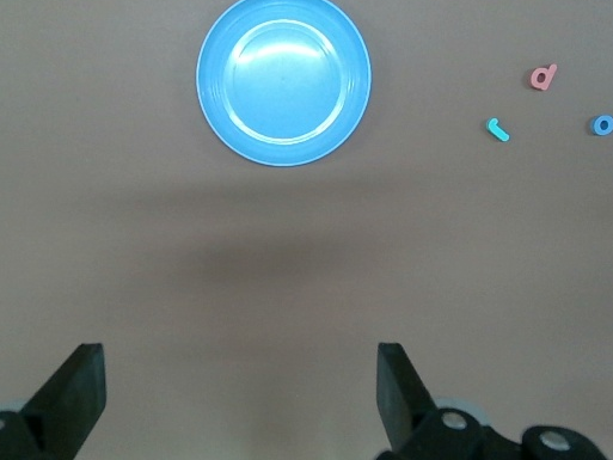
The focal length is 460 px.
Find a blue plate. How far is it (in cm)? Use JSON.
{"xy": [284, 66], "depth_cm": 53.7}
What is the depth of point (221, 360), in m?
0.61
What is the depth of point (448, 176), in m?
0.57
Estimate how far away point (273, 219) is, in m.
0.58
